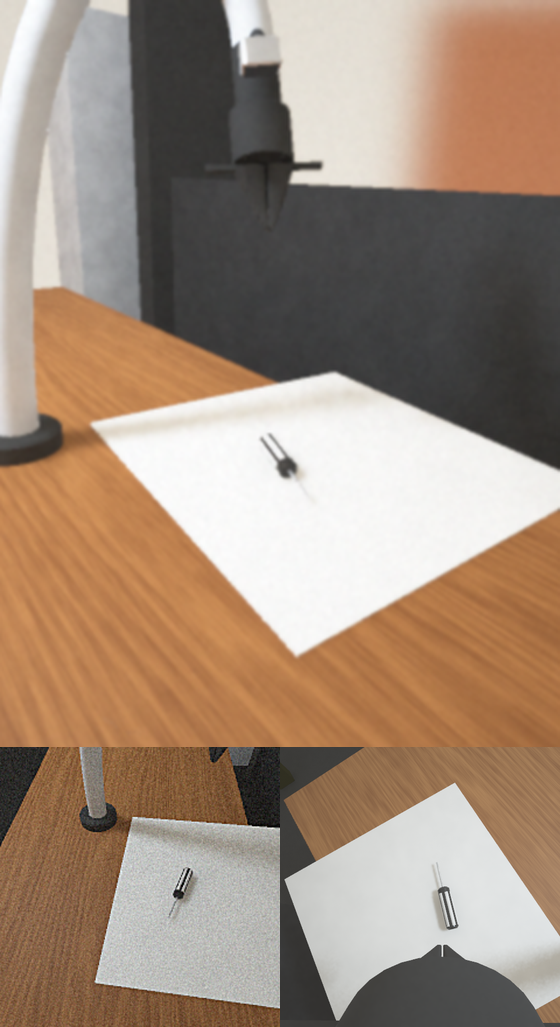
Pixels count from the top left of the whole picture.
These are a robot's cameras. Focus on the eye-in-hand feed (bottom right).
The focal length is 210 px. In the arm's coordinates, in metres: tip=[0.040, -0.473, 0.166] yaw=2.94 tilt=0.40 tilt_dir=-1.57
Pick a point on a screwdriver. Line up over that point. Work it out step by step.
Screwdriver: pixel (447, 905)
Going straight down, the gripper lands at: (455, 938)
Gap right in the picture ≈ -0.012 m
Gap up in the picture ≈ 0.054 m
Picture right, in the arm's axes = (cos(yaw), sin(yaw)) = (cos(2.94), sin(2.94)) = (-0.980, 0.200)
Picture up, in the arm's axes = (-sin(yaw), cos(yaw)) = (-0.200, -0.980)
Move = gap right * picture right + gap up * picture up = -0.012 * (-0.980, 0.200) + 0.054 * (-0.200, -0.980) = (0.001, -0.055) m
New position = tip + move = (0.040, -0.473) + (0.001, -0.055) = (0.041, -0.528) m
Distance to move = sqrt(0.001^2 + (-0.055)^2) = 0.055 m
Lined up before moving (within 0.02 m)? 0.055 >= 0.02, so no
